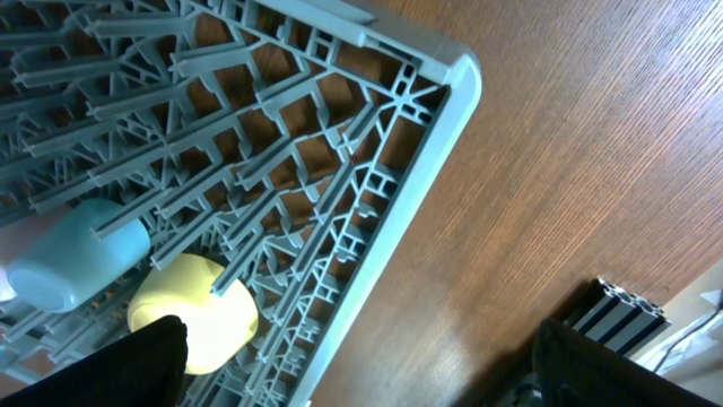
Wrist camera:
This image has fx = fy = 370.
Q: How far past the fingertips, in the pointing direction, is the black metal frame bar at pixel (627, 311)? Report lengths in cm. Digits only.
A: 15.9
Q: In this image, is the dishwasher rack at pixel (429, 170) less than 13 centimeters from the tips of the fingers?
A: no
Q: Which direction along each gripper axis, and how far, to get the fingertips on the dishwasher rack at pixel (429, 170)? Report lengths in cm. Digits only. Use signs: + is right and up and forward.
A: 5.2, -2.1, 18.9
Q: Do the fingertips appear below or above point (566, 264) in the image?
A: below
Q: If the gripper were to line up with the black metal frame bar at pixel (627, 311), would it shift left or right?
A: right
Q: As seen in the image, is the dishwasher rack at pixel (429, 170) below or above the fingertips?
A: above
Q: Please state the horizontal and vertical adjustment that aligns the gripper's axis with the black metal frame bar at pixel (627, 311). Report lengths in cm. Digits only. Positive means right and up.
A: 21.5, -13.0
